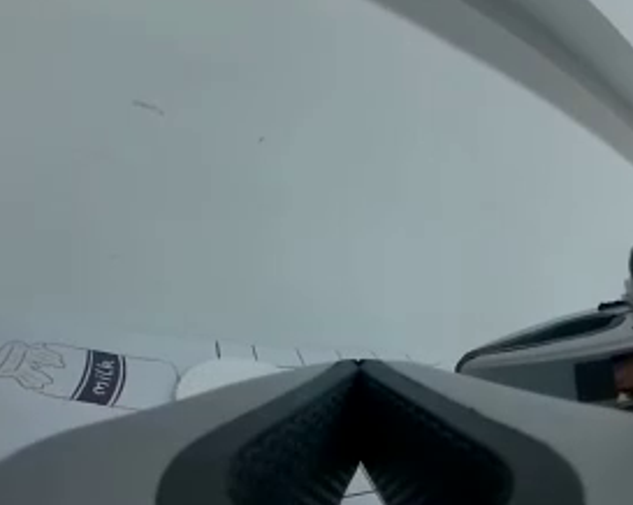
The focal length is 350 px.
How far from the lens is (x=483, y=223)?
0.682m

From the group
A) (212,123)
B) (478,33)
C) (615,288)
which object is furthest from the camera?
(615,288)

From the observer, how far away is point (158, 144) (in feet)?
1.576

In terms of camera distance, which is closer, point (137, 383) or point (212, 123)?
point (137, 383)

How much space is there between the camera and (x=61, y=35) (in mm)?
392

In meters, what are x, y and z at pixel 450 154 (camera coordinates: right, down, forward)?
(0.253, -0.184, 0.610)

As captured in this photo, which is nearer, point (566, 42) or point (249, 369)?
point (249, 369)

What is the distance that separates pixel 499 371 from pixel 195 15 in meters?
0.555

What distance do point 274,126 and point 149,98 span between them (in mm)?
189

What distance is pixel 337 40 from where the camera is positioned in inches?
19.40

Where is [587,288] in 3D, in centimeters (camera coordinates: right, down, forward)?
(81.1, 13.6, 88.2)

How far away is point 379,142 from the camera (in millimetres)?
566

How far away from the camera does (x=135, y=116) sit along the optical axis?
18.05 inches

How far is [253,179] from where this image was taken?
532mm

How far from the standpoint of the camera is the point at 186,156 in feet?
1.625

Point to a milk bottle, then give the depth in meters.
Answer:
[61, 364], 0.339 meters

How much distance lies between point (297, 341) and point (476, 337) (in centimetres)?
46.4

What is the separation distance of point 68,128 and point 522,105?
32.89 inches
